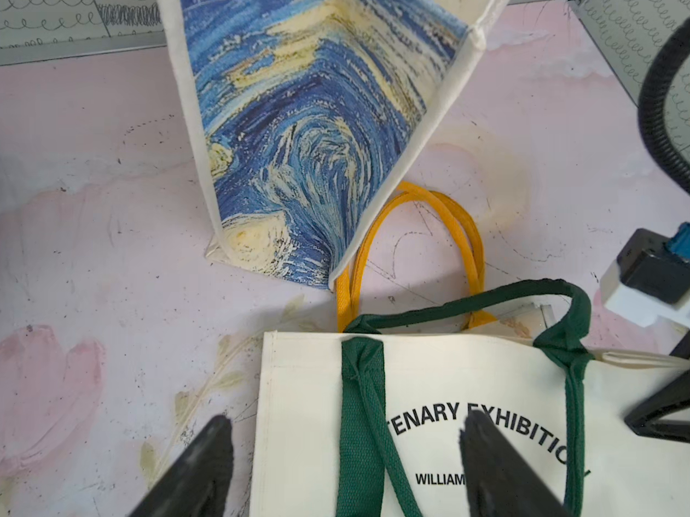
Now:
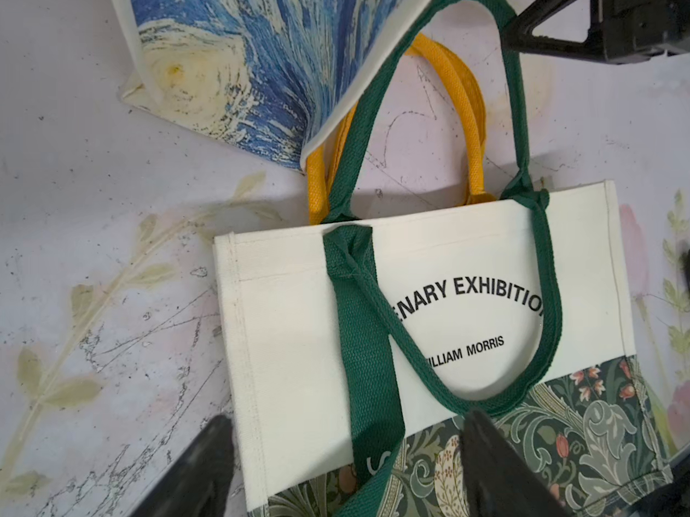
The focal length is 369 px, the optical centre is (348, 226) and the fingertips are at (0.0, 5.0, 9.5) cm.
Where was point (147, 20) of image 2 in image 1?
[226, 217]
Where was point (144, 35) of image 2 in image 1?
[224, 224]
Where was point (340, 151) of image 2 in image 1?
[358, 271]
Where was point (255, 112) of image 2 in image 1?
[294, 254]
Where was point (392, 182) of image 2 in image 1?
[401, 289]
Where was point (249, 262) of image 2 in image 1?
[284, 354]
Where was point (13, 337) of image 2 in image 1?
[138, 433]
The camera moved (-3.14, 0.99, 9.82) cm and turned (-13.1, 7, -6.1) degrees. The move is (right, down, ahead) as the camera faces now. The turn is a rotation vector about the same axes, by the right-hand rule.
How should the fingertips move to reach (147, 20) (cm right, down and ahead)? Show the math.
Match in image 1: (226, 217)
Lens distortion: small, but non-square pixels can throw off triangulation
Depth by eye ≈ 18.7 cm
Right of the camera ≈ -10.2 cm
Down from the camera ≈ -9.8 cm
Offset = (right, down, depth) - fingertips = (-10.2, -9.8, 18.7) - (0.0, 5.0, 9.5) = (-10.2, -14.8, 9.2) cm
Would closing now pinch that exact spot? no
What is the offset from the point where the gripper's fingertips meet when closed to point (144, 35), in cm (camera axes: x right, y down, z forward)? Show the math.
Match in image 1: (224, 224)
Lens distortion: small, but non-square pixels can throw off triangulation
Depth by eye ≈ 19.5 cm
Right of the camera ≈ -10.8 cm
Down from the camera ≈ -9.5 cm
Offset = (right, down, depth) - fingertips = (-10.8, -9.5, 19.5) - (0.0, 5.0, 9.5) = (-10.8, -14.5, 10.0) cm
Would closing now pinch that exact spot? no
